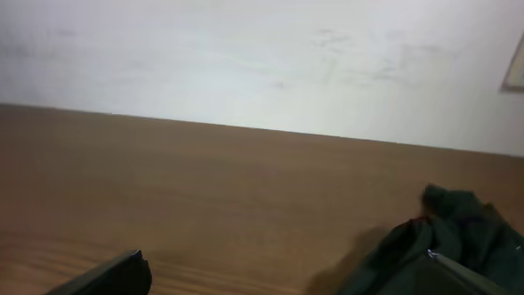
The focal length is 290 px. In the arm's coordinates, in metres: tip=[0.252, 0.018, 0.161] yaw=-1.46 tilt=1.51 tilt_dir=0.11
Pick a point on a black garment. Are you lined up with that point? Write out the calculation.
Black garment: at (465, 232)
Spot straight below the gripper: below the image
Offset right in the image ≈ 0.192 m
Offset up in the image ≈ 0.153 m
Image right, in the arm's axes = (cos(yaw), sin(yaw)) = (cos(-1.46), sin(-1.46)) = (0.111, -0.994)
Image up, in the arm's axes = (-sin(yaw), cos(yaw)) = (0.994, 0.111)
Move = offset right × image right + offset up × image up = 0.192 × (0.111, -0.994) + 0.153 × (0.994, 0.111) = (0.173, -0.174) m
Target = tip + move = (0.252, 0.018) + (0.173, -0.174) = (0.425, -0.156) m
Distance to move = √(0.173² + (-0.174)²) = 0.245 m
Lined up (within 0.02 m)? 0.245 ≥ 0.02, so no
